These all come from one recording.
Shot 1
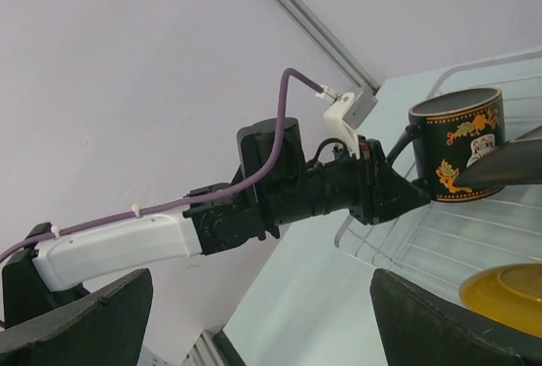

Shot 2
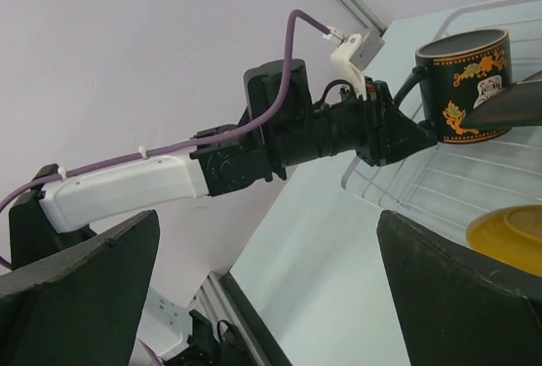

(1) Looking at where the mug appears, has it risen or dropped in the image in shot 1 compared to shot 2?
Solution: dropped
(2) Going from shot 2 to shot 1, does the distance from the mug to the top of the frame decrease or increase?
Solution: increase
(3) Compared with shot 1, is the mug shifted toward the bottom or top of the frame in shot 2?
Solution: top
